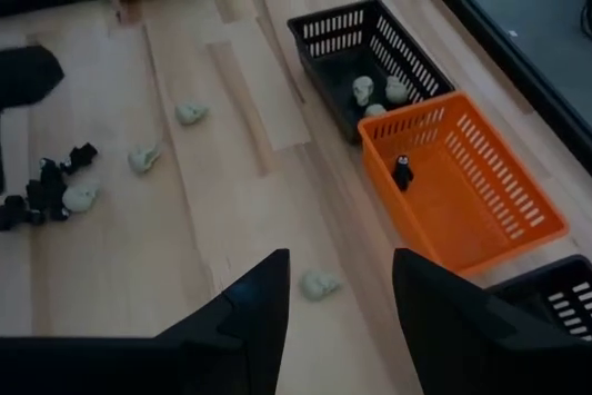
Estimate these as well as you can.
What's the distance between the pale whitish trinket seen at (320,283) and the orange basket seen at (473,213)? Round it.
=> ~6 inches
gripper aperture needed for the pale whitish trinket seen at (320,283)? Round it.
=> ~1 inch
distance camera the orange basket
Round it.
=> ~13 inches
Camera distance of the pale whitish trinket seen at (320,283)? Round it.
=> ~12 inches
